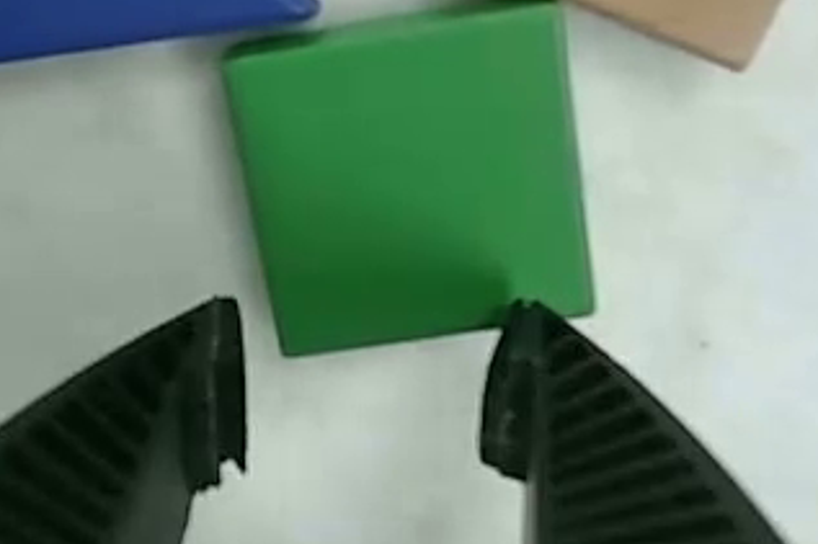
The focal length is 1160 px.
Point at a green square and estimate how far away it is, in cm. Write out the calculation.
Pixel: (409, 143)
Edges: (250, 200), (577, 154)
Size in pixels = √((577 − 250)² + (200 − 154)²) = 330 px
True size ≈ 3.5 cm
Distance = focal length × true size / size in pixels = 1160 × 3.5 / 330 = 12.3 cm
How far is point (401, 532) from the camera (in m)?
0.146
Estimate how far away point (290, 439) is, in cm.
14.3
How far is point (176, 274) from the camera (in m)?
0.137
